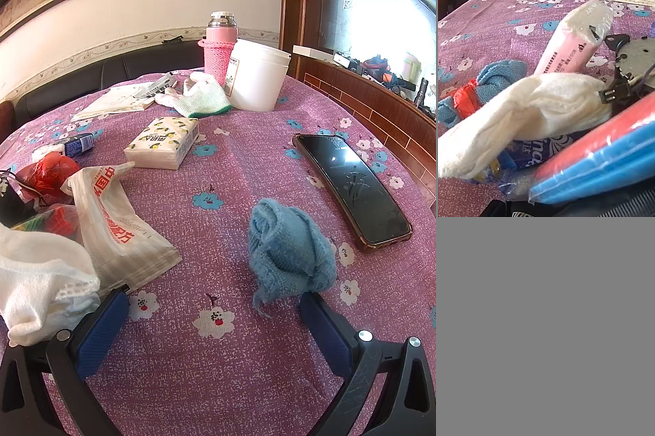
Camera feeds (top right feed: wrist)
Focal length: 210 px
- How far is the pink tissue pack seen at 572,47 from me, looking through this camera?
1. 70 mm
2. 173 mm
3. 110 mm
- 3
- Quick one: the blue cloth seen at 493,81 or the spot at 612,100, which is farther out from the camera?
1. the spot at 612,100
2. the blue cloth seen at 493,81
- 2
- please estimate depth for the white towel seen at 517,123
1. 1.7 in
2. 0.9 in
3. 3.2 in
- 3
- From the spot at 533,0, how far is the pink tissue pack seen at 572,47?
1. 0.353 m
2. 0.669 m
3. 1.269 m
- 1
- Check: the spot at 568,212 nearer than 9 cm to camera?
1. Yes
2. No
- 1
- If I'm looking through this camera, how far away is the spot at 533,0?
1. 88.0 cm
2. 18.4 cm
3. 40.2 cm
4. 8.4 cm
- 3
